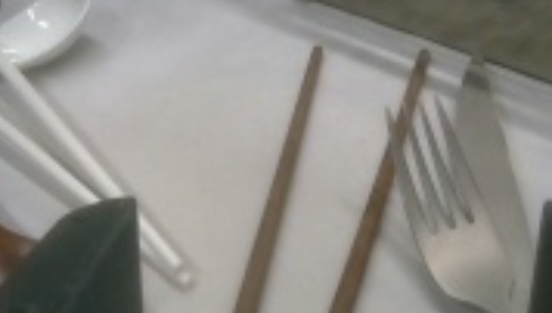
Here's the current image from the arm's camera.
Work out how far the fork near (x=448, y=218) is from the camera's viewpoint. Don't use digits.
twenty centimetres
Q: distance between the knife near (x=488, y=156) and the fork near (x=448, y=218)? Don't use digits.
three centimetres
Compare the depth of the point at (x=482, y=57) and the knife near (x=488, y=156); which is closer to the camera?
the knife near (x=488, y=156)
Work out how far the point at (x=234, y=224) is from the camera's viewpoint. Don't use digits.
twenty-two centimetres
